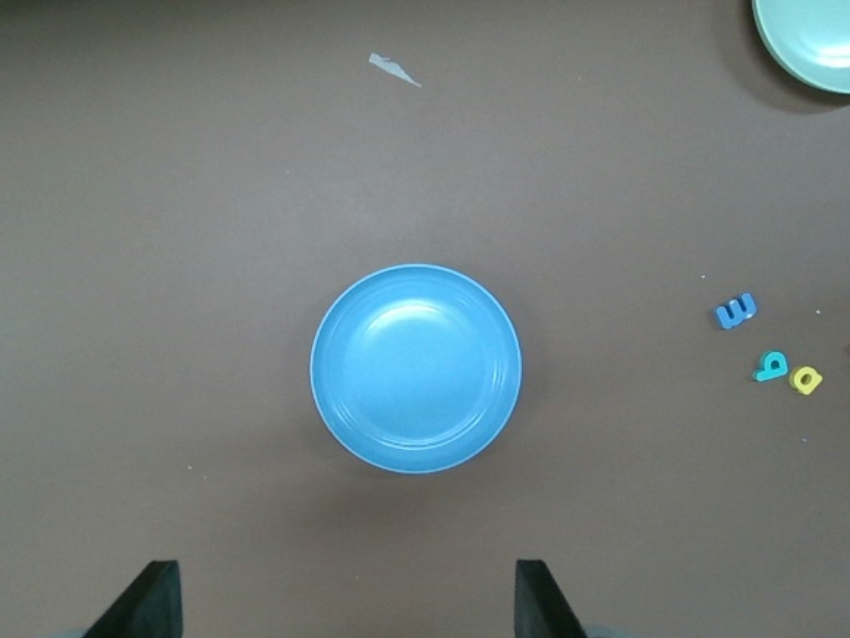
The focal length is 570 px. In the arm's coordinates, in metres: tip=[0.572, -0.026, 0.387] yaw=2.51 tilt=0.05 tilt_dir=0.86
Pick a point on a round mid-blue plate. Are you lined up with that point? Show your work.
Round mid-blue plate: pixel (415, 363)
Spot straight below the gripper: (376, 368)
Offset right in the image ≈ 0.038 m
Offset up in the image ≈ 0.004 m
Image right, in the arm's axes = (cos(yaw), sin(yaw)) = (cos(2.51), sin(2.51)) = (-0.807, 0.590)
Image up, in the arm's axes = (-sin(yaw), cos(yaw)) = (-0.590, -0.807)
Move = offset right × image right + offset up × image up = 0.038 × (-0.807, 0.590) + 0.004 × (-0.590, -0.807) = (-0.033, 0.019) m
Target = tip + move = (0.572, -0.026) + (-0.033, 0.019) = (0.539, -0.007) m
Distance to move = √((-0.033)² + 0.019²) = 0.038 m
Lined up (within 0.02 m)? 0.038 ≥ 0.02, so no
